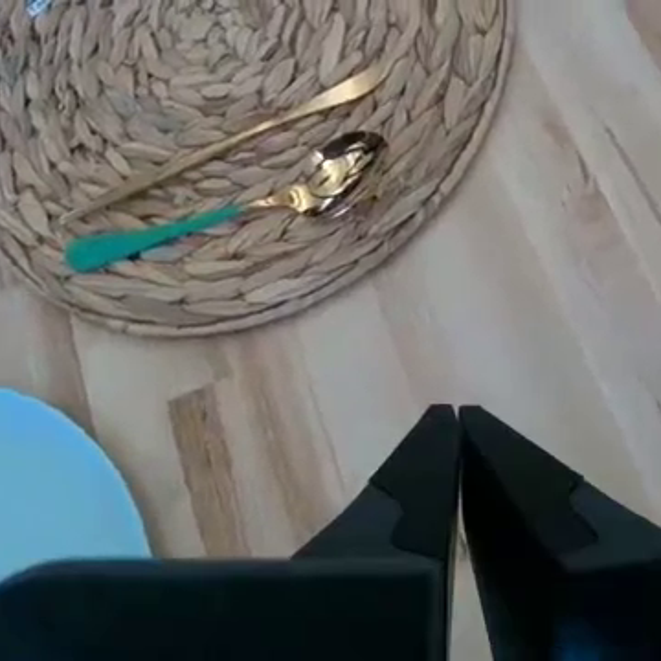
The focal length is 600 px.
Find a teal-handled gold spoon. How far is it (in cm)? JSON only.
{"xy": [344, 158], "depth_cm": 32.7}
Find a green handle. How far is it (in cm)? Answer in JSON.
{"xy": [96, 250], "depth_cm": 34.7}
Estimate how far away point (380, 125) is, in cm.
33.4
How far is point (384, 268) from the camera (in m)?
0.324
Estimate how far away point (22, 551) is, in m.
0.322
